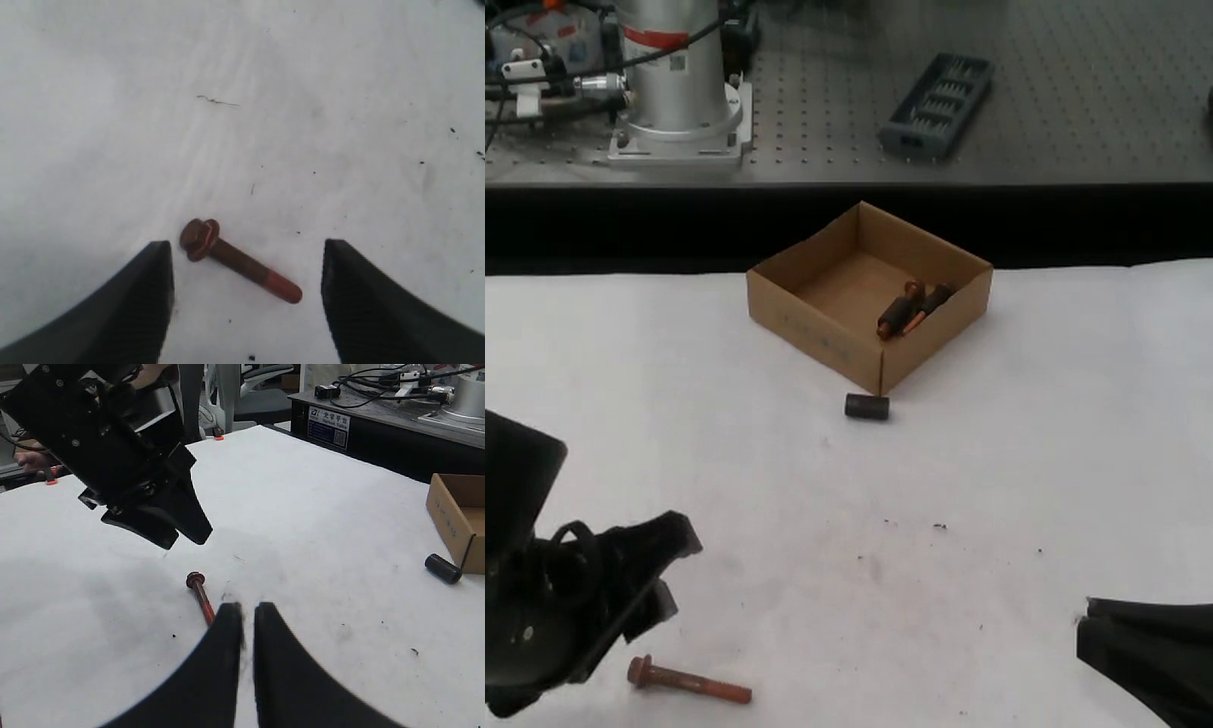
Question: Checking: how far is the spot at pixel (343,586) from my camera right now in mm? Format: JSON
Answer: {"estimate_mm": 395}

Question: Quick one: depth of the spot at pixel (85,555) in mm? Format: JSON
Answer: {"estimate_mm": 455}

Question: Calculate the distance from the bolt at (200,595) to the spot at pixel (186,382). In mm, please. Format: JSON
Answer: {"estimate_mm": 982}

Question: does the camera sit more than 900 millimeters from the bolt at (200,595)
Format: JSON
Answer: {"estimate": false}

